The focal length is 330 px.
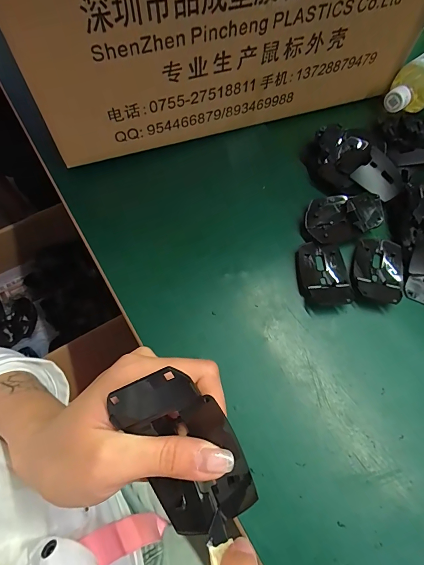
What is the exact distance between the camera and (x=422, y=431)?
0.301 m

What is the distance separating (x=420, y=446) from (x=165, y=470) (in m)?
0.264

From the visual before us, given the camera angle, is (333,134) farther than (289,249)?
Yes

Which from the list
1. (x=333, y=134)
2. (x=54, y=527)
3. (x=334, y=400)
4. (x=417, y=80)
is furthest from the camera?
(x=417, y=80)

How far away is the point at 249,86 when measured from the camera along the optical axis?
0.411 meters

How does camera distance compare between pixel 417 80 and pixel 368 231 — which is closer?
pixel 368 231

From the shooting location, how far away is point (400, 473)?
0.287 meters

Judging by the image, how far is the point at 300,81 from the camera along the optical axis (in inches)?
16.99

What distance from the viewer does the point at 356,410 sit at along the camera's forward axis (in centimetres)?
31.0

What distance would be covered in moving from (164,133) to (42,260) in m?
0.660

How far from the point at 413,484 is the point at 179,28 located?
1.577 ft

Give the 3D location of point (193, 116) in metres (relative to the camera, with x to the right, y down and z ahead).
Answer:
(-0.024, -0.213, 0.417)

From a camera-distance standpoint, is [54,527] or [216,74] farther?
[216,74]

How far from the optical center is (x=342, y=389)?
1.042ft

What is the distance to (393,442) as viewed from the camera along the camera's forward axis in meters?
0.298

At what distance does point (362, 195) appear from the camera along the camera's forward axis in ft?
1.278

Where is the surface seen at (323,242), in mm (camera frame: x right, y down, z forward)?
(130, -46, 378)

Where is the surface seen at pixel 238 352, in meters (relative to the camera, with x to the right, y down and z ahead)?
(0.027, 0.072, 0.334)

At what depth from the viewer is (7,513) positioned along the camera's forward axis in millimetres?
223

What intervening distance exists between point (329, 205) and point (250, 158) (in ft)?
0.426

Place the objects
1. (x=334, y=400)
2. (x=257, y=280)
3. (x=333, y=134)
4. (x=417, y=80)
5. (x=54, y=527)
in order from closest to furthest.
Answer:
(x=54, y=527)
(x=334, y=400)
(x=257, y=280)
(x=333, y=134)
(x=417, y=80)

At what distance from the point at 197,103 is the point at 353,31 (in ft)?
0.692

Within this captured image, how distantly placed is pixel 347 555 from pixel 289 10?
521mm
